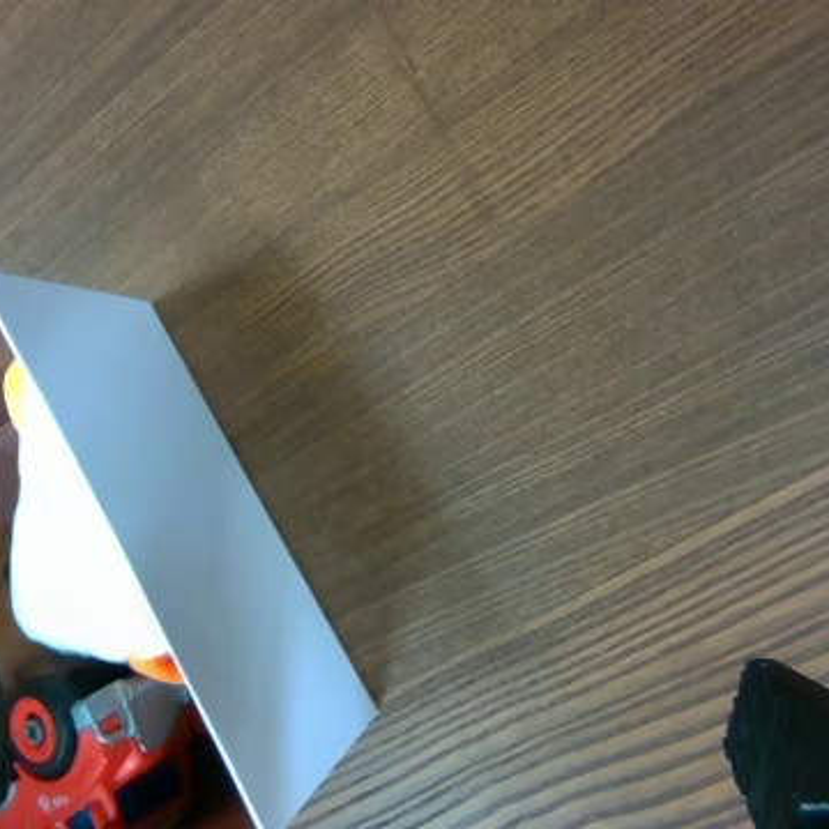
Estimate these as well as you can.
Depth-wise, along the approach, the duck at column 77, row 579 lies in front of the fingers by 128 mm.
The lateral shift required before the jaws line up with the duck at column 77, row 579 is 101 mm to the left.
